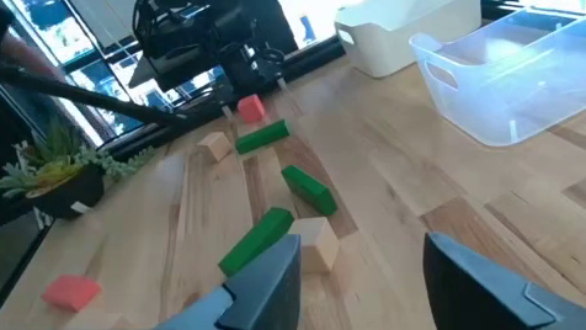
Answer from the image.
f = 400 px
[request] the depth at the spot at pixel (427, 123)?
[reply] 0.414 m.
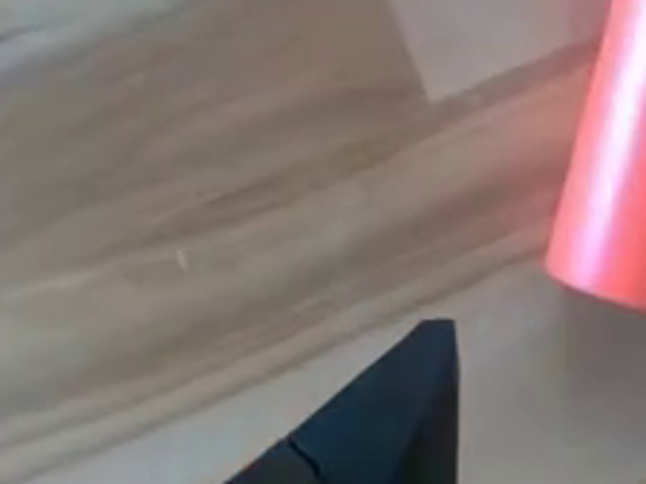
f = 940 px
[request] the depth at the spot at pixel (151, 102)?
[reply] 0.161 m.
